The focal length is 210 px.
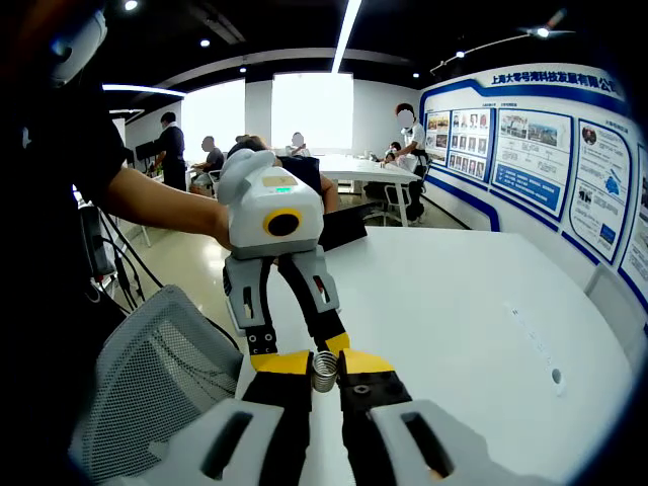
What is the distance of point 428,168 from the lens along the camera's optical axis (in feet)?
7.812

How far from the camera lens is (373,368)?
8.5 cm

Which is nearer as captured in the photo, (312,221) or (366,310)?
(312,221)

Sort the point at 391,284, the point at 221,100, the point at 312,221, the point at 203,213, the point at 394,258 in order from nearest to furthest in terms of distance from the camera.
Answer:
the point at 312,221 < the point at 203,213 < the point at 391,284 < the point at 394,258 < the point at 221,100

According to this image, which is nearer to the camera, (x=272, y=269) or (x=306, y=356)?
(x=306, y=356)

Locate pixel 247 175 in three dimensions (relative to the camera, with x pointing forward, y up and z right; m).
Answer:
(0.148, 0.057, -0.061)

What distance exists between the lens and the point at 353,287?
0.465m

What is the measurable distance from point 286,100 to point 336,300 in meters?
4.639

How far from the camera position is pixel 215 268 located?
1909mm

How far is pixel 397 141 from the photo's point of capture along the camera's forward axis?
3916mm

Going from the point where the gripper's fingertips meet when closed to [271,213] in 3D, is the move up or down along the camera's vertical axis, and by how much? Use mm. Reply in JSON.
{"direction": "up", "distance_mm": 87}

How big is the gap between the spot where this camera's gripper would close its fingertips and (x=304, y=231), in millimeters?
91

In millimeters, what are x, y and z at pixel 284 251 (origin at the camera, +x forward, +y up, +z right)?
(181, -1, -37)

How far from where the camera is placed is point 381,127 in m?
3.789

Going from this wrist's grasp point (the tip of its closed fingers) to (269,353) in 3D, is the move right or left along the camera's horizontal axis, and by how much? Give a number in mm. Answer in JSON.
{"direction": "left", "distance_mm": 47}

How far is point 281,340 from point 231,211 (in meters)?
0.258

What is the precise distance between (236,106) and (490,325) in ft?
16.439

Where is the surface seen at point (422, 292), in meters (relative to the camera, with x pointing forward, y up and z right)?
(0.446, -0.094, 0.216)

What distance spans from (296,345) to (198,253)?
91.01 inches

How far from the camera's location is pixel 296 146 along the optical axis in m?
3.905

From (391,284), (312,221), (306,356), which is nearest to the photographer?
(306,356)

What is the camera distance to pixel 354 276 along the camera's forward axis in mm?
500

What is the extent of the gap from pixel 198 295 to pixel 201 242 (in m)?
1.073

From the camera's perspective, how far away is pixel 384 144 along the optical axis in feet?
13.008

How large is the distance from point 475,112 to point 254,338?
137.75 inches

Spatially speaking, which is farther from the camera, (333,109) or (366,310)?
(333,109)

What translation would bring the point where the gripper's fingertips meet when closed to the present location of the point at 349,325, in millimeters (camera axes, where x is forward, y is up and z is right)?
(244, -73, 36)
